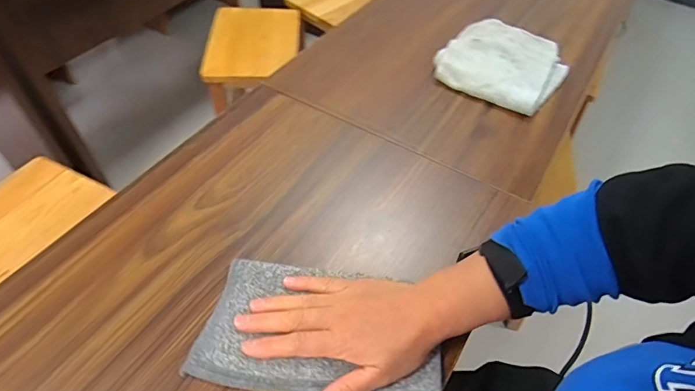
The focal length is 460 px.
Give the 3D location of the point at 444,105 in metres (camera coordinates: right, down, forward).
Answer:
(0.138, -0.125, 0.645)

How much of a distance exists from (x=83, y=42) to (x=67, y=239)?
1332 millimetres

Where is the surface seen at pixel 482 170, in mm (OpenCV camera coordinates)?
(167, -31, 559)

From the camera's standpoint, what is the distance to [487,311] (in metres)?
0.370

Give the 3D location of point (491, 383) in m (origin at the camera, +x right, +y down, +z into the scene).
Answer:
(0.184, 0.239, 0.567)

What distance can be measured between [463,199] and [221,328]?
11.45 inches

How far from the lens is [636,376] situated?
0.242 m

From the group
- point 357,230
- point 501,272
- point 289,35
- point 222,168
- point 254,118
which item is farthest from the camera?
point 289,35

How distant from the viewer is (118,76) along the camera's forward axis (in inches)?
83.59

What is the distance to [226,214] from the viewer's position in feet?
1.701

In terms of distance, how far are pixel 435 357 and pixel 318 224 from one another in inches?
7.75

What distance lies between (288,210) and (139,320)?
181mm

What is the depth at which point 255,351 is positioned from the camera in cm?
40.5

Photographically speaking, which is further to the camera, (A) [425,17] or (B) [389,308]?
(A) [425,17]

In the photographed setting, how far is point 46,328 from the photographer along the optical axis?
43.5 centimetres

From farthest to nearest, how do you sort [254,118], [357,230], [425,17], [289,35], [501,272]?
[289,35] > [425,17] > [254,118] > [357,230] > [501,272]

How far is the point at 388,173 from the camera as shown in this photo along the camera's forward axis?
561 mm

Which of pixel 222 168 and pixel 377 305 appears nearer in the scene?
pixel 377 305

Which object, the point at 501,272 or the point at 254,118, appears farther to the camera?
the point at 254,118

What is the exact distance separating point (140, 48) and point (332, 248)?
6.402ft

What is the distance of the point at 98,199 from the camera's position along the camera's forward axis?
937 millimetres

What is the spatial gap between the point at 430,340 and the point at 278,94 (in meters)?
0.412

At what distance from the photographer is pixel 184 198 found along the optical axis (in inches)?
21.33
